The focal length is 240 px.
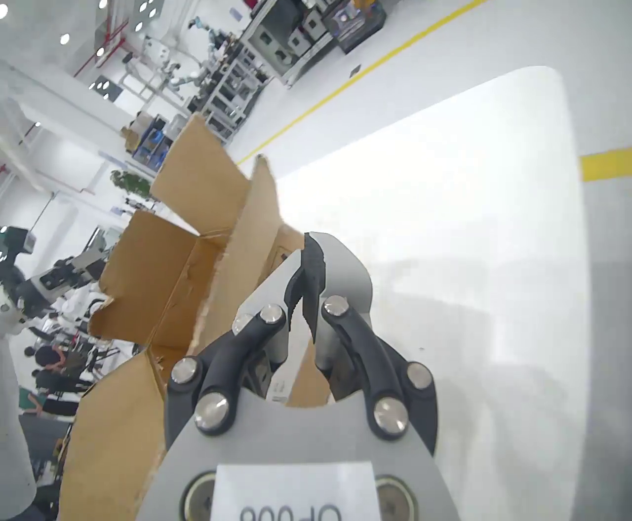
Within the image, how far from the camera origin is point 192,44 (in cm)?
492.9

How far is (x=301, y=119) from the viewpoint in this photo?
2616 mm

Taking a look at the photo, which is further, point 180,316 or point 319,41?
point 319,41

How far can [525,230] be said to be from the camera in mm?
216

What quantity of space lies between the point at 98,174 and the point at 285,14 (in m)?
5.757

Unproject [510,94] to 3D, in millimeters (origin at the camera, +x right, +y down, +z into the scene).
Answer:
(267, -202, 279)

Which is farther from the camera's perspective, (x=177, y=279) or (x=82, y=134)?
(x=82, y=134)

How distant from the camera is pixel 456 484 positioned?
17.4 centimetres

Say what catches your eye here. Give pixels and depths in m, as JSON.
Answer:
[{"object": "table", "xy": [445, 173], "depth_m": 0.309}, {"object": "box", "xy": [148, 277], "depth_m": 0.426}]

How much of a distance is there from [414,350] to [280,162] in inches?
99.85

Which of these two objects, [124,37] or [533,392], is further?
[124,37]

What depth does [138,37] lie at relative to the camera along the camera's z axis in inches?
203.16

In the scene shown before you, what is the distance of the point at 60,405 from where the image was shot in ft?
11.545

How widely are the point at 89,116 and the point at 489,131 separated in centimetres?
689.8

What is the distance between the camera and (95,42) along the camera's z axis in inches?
191.60

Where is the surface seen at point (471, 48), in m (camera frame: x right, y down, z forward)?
(0.942, -1.140, 1.211)

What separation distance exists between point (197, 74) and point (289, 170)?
12.856 ft

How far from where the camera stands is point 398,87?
61.00 inches
